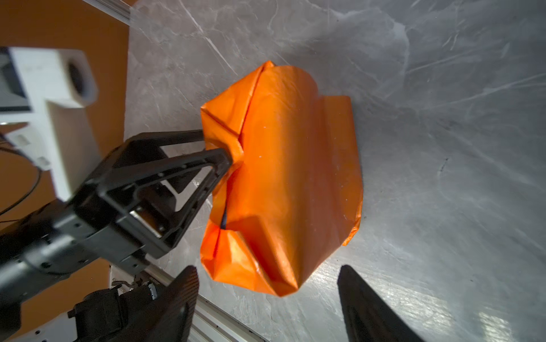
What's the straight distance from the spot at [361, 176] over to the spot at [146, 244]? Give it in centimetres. roughly 20 cm
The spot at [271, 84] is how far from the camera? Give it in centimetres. roughly 13 cm
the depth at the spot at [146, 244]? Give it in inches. roughly 5 in
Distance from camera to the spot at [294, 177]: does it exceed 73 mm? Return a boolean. true
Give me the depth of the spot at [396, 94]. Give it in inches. roughly 8 in
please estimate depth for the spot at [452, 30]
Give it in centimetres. roughly 17 cm
